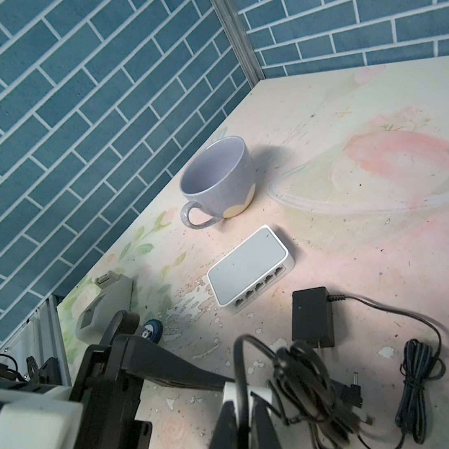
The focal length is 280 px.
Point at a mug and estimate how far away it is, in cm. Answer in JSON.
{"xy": [211, 196], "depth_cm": 39.3}
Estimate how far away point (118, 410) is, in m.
0.163
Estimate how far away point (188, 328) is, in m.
0.370
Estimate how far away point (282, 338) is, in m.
0.293
